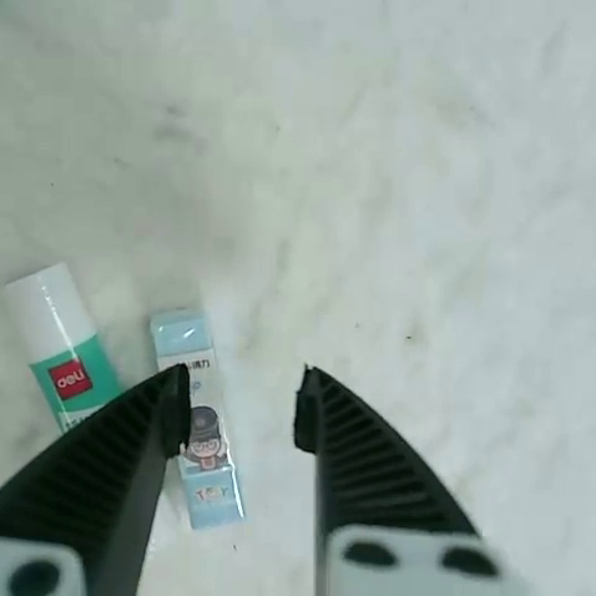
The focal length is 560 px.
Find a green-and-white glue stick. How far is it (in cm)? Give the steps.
Location: (65, 353)
Opposite edges: (29, 360), (96, 330)
Size in pixels = √((96 − 29)² + (360 − 330)²) = 73 px
Physical size ≈ 1.9 cm
Depth = focal length × physical size ÷ size in pixels = 560 × 1.9 ÷ 73 = 14.6 cm
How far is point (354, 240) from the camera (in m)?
0.166
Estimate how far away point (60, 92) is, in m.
0.155
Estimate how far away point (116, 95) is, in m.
0.156
